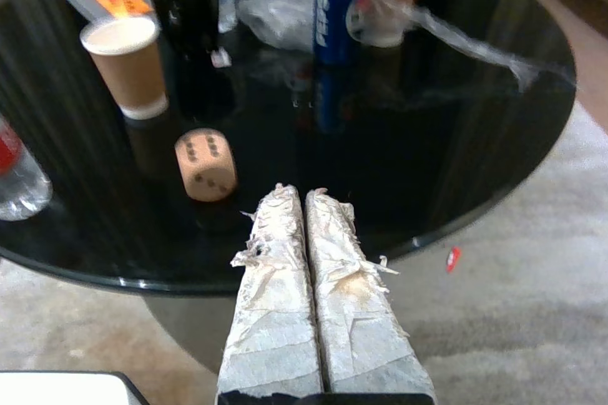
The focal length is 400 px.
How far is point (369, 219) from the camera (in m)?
0.379
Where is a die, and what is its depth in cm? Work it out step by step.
Pixel: (203, 148)
Edge pixels: (197, 128), (215, 200)
Span in pixels = √((215 − 197)² + (200 − 128)²) = 74 px
Real span ≈ 7.3 cm
Depth = focal length × real span / span in pixels = 400 × 7.3 / 74 = 39.5 cm
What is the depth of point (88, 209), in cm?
41.1
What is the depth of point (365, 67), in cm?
53.7
